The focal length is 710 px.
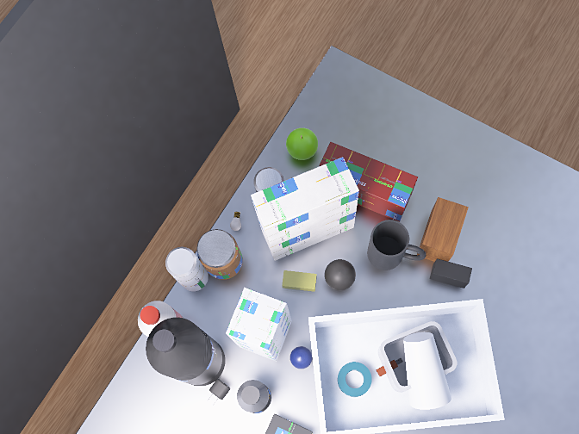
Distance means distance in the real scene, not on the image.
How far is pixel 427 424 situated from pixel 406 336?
152 mm

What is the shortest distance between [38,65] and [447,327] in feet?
2.74

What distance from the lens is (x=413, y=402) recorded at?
118.5 centimetres

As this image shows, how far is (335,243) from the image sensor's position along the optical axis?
4.349 ft

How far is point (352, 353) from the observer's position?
4.141 ft

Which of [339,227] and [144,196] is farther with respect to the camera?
[144,196]

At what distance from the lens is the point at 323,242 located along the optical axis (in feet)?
4.35

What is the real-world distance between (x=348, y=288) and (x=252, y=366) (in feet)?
0.73

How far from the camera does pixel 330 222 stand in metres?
1.23

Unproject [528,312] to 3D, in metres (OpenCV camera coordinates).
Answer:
(0.431, 0.172, 1.271)

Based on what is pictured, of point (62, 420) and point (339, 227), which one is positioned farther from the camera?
point (62, 420)

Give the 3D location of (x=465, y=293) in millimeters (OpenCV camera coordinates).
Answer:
(321, 139, 1287)

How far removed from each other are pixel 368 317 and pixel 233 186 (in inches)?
37.07

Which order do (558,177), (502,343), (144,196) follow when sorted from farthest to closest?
(144,196) → (558,177) → (502,343)

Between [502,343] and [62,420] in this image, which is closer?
[502,343]

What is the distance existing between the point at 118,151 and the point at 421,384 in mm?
835

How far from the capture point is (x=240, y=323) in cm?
109.7

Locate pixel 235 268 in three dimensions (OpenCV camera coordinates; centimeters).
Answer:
(-9.7, 9.3, 127.5)

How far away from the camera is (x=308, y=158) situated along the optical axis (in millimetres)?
1348

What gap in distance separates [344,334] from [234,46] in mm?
1221

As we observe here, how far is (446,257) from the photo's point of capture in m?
1.25

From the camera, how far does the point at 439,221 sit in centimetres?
124.3

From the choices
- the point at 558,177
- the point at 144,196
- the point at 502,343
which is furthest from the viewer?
the point at 144,196
